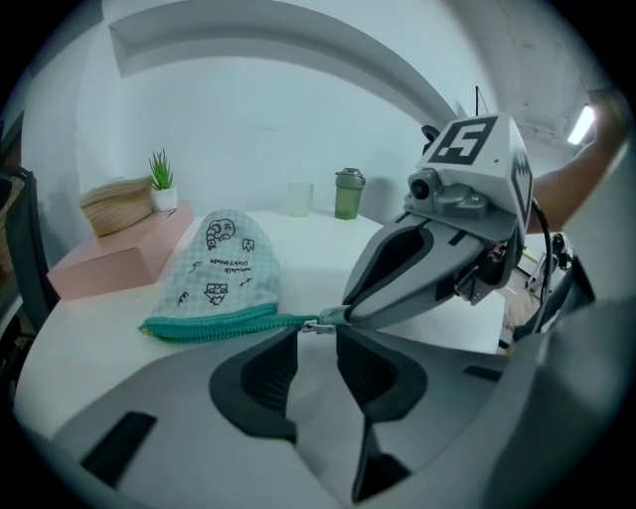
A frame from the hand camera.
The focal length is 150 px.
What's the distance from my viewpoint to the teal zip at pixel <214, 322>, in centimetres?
roughly 10.2 centimetres
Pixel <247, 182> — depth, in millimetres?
roughly 481 millimetres
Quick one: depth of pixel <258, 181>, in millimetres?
roughly 495 millimetres
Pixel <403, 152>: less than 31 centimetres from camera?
no
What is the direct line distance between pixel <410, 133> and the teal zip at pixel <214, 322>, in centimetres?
roughly 112.3 centimetres
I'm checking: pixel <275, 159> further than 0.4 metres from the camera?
yes
